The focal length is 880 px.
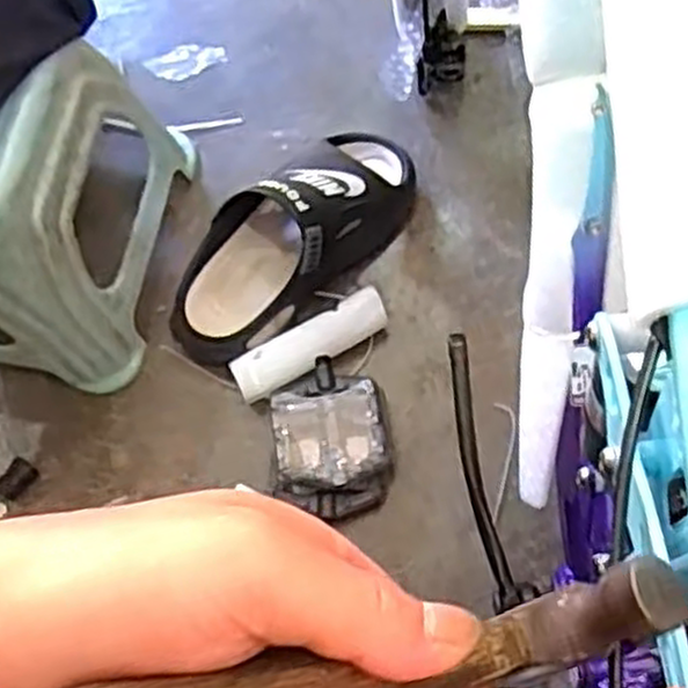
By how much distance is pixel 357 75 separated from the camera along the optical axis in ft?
3.028

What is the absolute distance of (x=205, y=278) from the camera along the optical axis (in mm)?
826

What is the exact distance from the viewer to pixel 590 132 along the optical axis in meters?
0.474

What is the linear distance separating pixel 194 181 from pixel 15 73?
0.237 m

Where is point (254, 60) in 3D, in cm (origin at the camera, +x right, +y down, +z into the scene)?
(-8.8, -28.7, 93.5)

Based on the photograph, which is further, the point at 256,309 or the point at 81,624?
the point at 256,309

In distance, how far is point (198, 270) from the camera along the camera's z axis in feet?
2.738

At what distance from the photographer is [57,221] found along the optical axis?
704mm

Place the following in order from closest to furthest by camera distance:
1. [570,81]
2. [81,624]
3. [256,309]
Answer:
[81,624] < [570,81] < [256,309]

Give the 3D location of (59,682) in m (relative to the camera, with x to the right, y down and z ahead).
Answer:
(-0.058, 0.070, 0.183)

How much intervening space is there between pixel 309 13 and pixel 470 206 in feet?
0.964

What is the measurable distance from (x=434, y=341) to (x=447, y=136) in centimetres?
22.4

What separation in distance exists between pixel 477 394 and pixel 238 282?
242mm

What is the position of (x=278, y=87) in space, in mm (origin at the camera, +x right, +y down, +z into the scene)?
(-64, -261, 932)

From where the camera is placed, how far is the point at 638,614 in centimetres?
24.5

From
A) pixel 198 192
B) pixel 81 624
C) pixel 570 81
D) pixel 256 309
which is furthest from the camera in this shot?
pixel 198 192

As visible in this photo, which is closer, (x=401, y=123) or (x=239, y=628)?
(x=239, y=628)

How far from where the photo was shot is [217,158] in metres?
0.911

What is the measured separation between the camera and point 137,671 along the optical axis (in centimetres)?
18.5

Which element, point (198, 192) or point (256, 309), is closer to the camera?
point (256, 309)

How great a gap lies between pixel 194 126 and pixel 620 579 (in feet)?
2.508

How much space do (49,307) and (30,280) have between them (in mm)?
37

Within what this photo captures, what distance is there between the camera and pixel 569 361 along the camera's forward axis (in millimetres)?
521
